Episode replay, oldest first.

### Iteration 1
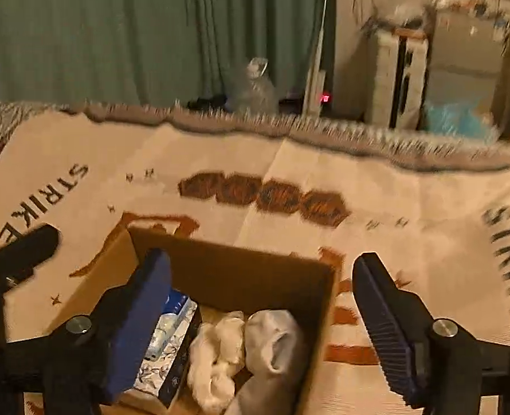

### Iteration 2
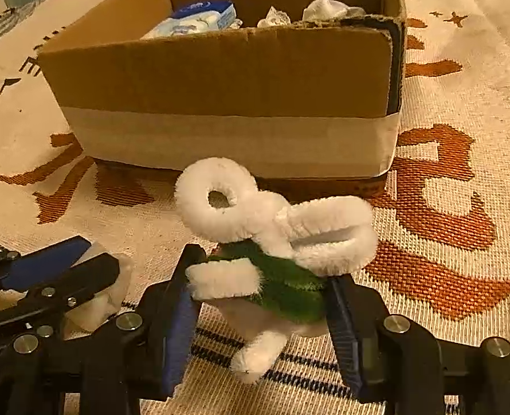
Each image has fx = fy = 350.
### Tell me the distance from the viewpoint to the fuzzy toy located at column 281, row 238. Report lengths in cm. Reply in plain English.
The camera is separated from the fuzzy toy located at column 281, row 238 by 10.6 cm.

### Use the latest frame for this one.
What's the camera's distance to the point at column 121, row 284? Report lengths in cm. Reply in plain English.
The range from the camera to the point at column 121, row 284 is 18.6 cm.

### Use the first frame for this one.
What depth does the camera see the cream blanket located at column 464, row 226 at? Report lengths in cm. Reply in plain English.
Measured from the camera, the cream blanket located at column 464, row 226 is 41.6 cm away.

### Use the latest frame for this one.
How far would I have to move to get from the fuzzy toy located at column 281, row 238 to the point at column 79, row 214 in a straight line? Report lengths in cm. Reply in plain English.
As the crow flies, the fuzzy toy located at column 281, row 238 to the point at column 79, row 214 is 19.6 cm.

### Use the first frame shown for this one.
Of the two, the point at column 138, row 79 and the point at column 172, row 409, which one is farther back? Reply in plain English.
Between the point at column 138, row 79 and the point at column 172, row 409, the one lying at greater depth is the point at column 138, row 79.

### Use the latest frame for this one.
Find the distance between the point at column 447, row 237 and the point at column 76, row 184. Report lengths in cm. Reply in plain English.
Measured in 3D, the distance from the point at column 447, row 237 to the point at column 76, row 184 is 26.9 cm.

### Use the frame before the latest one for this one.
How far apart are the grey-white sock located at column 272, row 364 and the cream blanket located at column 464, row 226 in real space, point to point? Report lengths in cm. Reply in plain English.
The distance from the grey-white sock located at column 272, row 364 to the cream blanket located at column 464, row 226 is 31.4 cm.

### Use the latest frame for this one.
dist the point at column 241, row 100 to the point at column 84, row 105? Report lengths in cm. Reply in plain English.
The estimated distance from the point at column 84, row 105 to the point at column 241, row 100 is 10.5 cm.

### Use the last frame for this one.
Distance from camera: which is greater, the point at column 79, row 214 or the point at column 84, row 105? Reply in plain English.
Between the point at column 79, row 214 and the point at column 84, row 105, the more distant from the lens is the point at column 79, row 214.

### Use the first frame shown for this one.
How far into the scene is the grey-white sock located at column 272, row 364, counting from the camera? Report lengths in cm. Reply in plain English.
The camera is separated from the grey-white sock located at column 272, row 364 by 28.4 cm.

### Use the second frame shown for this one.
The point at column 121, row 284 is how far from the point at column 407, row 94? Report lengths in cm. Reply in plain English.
A string stretched from the point at column 407, row 94 to the point at column 121, row 284 would measure 24.7 cm.

